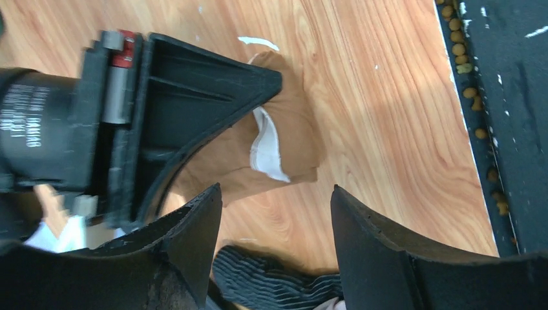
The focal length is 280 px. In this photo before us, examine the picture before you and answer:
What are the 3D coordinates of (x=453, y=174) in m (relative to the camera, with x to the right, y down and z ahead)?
(0.114, 0.011, 0.182)

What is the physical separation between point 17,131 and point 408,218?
240mm

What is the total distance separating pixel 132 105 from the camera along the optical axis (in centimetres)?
13.8

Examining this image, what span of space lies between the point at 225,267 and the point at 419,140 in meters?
0.224

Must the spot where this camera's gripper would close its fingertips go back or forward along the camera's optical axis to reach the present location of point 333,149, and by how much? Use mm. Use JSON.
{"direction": "forward", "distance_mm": 63}

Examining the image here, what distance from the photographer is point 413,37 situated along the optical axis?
0.161 metres

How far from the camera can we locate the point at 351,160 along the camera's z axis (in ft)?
0.687

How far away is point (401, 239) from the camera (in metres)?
0.080

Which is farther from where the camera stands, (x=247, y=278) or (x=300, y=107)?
(x=247, y=278)

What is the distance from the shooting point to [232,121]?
164 millimetres

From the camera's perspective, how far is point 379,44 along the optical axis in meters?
0.170

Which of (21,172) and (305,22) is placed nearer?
(21,172)

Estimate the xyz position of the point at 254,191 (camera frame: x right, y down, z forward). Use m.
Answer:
(-0.022, 0.031, 0.255)

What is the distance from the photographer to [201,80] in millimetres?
161

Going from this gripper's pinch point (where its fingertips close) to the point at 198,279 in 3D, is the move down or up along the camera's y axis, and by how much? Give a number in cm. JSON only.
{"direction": "down", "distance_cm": 2.8}

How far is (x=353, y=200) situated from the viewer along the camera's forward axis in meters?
0.119

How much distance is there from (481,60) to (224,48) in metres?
0.171

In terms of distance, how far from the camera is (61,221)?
49.1 centimetres

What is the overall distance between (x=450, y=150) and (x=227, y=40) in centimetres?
17.6

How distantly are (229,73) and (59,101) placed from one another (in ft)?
0.285

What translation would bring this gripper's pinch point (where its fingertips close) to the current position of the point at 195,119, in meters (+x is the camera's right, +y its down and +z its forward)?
(-0.046, -0.039, 0.009)

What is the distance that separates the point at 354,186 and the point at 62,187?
182 millimetres

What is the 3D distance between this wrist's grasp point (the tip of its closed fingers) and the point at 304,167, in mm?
47

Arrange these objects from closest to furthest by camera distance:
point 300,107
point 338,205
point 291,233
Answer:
point 338,205 < point 300,107 < point 291,233

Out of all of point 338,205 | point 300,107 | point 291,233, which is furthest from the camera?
point 291,233

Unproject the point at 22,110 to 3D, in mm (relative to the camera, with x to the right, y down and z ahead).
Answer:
(-120, -22, 129)

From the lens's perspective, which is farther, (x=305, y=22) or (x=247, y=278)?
(x=247, y=278)
